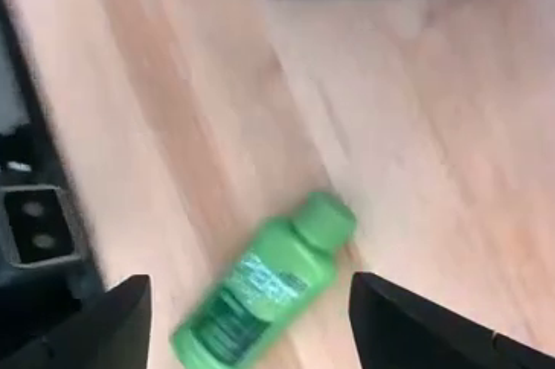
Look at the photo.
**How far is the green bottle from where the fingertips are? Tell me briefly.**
Looks like 8.6 centimetres.

